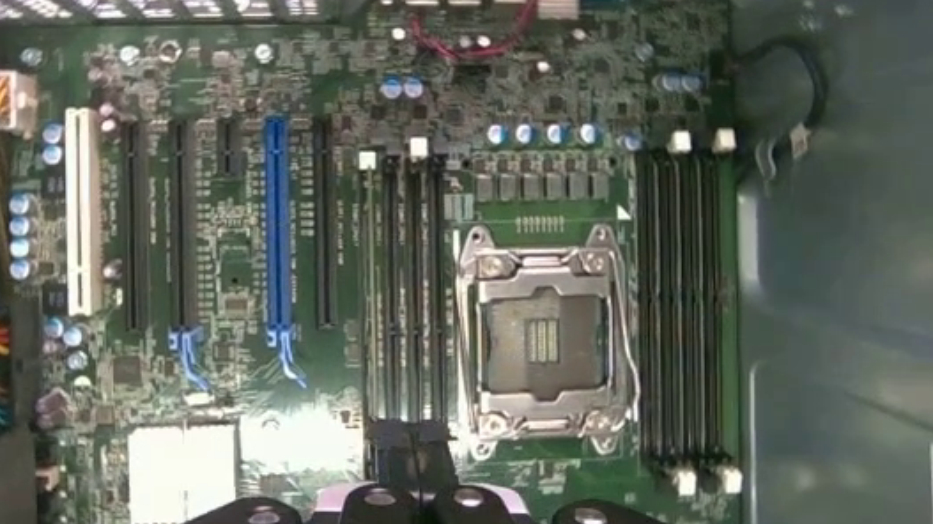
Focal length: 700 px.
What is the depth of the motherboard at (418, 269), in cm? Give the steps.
Real span: about 31.9 cm
Edges: (18, 286), (734, 256)
Span in the image = sqrt((734 - 18)^2 + (286 - 256)^2) = 717 px
Depth = focal length * real span / span in the image = 700 * 31.9 / 717 = 31.1 cm
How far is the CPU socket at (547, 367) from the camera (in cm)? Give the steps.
Real span: about 8.3 cm
Edges: (547, 248), (547, 436)
Span in the image = 436 - 248 = 188 px
Depth = focal length * real span / span in the image = 700 * 8.3 / 188 = 30.9 cm
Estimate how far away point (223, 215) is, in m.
0.305
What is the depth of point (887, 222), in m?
0.231
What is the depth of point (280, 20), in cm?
30.2
